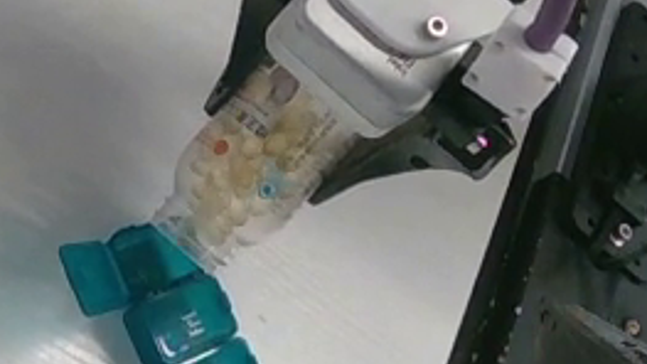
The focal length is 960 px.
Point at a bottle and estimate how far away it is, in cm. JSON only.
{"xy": [259, 158], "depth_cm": 36.5}
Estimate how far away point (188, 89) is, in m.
0.457
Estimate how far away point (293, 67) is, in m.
0.250
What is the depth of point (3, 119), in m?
0.405
